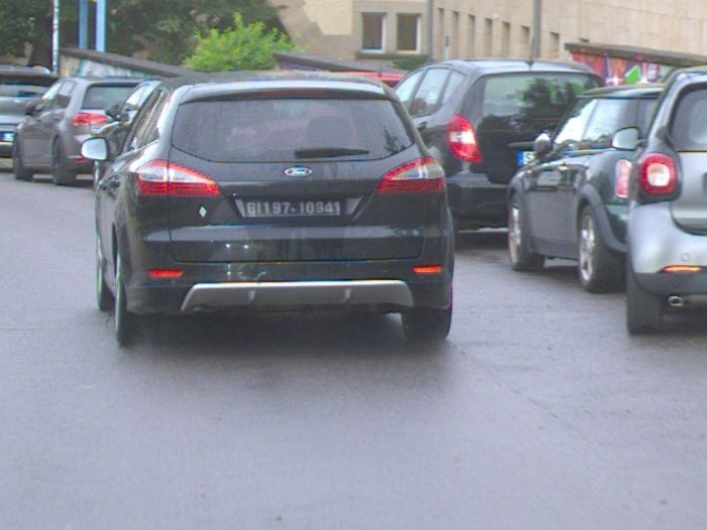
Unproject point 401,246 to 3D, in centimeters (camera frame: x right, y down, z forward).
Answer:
(25, -9, 1758)

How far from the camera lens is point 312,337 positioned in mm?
17816

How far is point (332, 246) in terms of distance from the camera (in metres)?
17.5

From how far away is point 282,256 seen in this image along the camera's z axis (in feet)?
57.6

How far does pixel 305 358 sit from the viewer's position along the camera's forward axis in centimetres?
1744

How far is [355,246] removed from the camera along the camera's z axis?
17506 mm

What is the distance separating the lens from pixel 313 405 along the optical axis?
1537cm

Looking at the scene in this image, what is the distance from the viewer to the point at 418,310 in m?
18.3

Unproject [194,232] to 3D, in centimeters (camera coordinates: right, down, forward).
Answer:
(-81, -16, 1760)

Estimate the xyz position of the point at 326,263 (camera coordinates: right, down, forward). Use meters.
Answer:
(-0.14, -0.01, 17.50)

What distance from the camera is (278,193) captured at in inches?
686

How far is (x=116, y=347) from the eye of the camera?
18.1 metres
